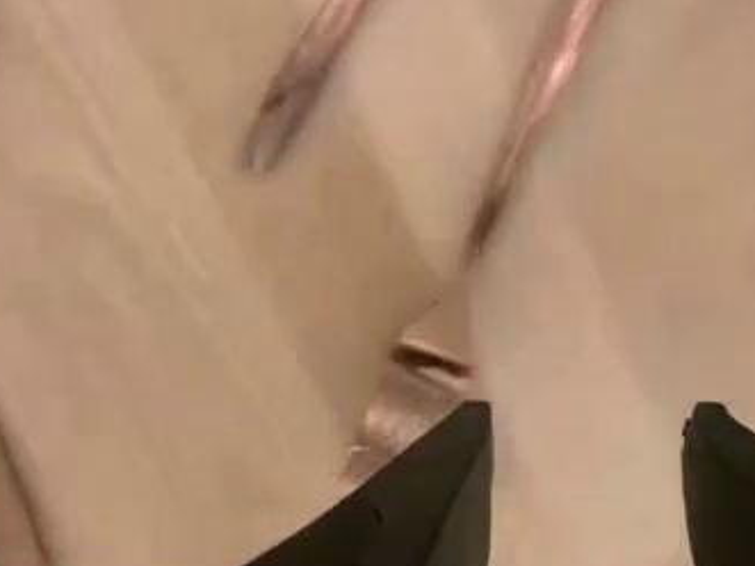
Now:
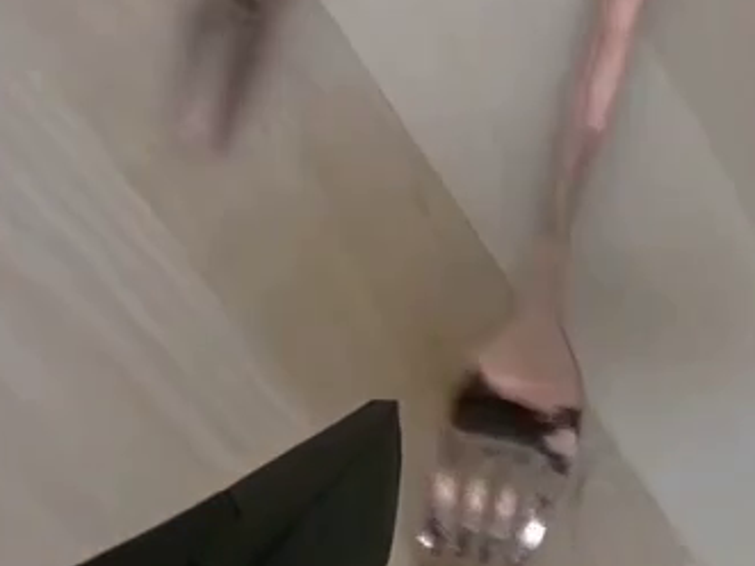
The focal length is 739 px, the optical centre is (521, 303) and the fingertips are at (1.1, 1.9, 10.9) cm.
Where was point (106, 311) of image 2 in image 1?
[184, 274]
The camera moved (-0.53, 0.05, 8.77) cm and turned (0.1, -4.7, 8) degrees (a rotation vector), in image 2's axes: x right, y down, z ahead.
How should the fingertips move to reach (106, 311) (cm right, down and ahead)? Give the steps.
Same point in image 1: (184, 274)
Lens distortion: small
Corrected for the turn = (184, 274) rotated by (-0.1, 4.7, -8) degrees = (254, 318)
Shift in x = 254 − 106 = 148 px
Pixels from centre = 254 − 521 = -267 px
Depth = (focal length × move right − pixels from centre × move ahead) / shift = (739 × (-0.53) − (-267) × 8.77) / 148 = (-391.67 − (-2341.59)) / 148 = 1949.92 / 148 = 13.2 cm
Right of the camera = (x − centre x) × depth / focal length = (106 − 521) × 13.2 / 739 = -7.4 cm
Down from the camera = (y − centre y) × depth / focal length = (311 − 303) × 13.2 / 739 = 0.1 cm
Offset = (right, down, depth) − fingertips = (-7.4, 0.1, 13.2) − (1.1, 1.9, 10.9) = (-8.5, -1.8, 2.3) cm
Would closing now pinch that exact spot? no
